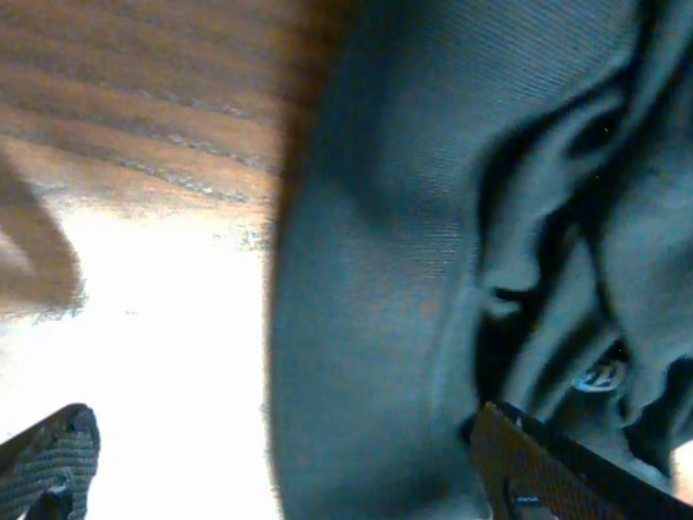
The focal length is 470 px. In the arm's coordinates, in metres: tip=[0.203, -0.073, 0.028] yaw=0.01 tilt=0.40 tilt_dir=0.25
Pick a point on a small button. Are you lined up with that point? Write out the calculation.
Small button: pixel (594, 379)
Going straight down, the gripper lands at: (227, 330)
Offset right in the image ≈ 0.138 m
Offset up in the image ≈ -0.038 m
Image right, in the arm's axes = (cos(yaw), sin(yaw)) = (cos(0.01), sin(0.01)) = (1.000, 0.010)
Image up, in the arm's axes = (-sin(yaw), cos(yaw)) = (-0.010, 1.000)
Move = offset right * image right + offset up * image up = 0.138 * (1.000, 0.010) + (-0.038) * (-0.010, 1.000) = (0.138, -0.037) m
Goal = tip + move = (0.203, -0.073) + (0.138, -0.037) = (0.341, -0.110) m
Distance to move = sqrt(0.138^2 + (-0.037)^2) = 0.143 m
Lined up (within 0.02 m)? 0.143 >= 0.02, so no
